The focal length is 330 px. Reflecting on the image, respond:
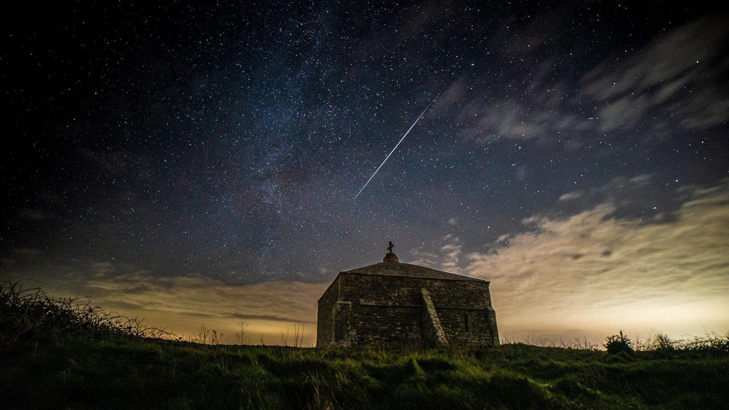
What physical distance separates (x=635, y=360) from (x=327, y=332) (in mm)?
16587

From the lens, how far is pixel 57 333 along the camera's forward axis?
8.55 metres

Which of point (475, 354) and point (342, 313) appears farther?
point (342, 313)

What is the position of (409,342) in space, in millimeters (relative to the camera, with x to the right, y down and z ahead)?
(2728, 8298, 19609)

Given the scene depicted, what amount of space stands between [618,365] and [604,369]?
4.10 feet

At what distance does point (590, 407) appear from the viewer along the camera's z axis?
804 cm

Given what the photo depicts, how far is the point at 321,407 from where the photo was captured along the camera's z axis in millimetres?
6965

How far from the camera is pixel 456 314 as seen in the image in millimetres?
21922

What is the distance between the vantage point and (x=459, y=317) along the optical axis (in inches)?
861

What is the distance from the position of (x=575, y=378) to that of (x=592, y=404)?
1.64 m

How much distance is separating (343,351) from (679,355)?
1335 cm

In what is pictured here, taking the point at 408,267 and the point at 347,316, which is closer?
the point at 347,316

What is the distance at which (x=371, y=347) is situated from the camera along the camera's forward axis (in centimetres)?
1925

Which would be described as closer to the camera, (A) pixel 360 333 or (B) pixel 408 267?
(A) pixel 360 333

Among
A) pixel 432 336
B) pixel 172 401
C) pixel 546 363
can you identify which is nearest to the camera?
pixel 172 401

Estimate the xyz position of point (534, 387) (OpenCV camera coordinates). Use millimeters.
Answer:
(4214, 4505, 8070)

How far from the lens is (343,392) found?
768cm

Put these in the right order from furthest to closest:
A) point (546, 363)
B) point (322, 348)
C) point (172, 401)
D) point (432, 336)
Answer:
point (432, 336), point (322, 348), point (546, 363), point (172, 401)

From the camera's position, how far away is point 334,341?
19453mm

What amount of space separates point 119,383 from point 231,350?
353 cm

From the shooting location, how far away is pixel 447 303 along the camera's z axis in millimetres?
22250

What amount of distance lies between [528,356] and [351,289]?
10503 mm

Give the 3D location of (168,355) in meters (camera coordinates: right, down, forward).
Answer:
(-5.21, 4.00, 8.64)
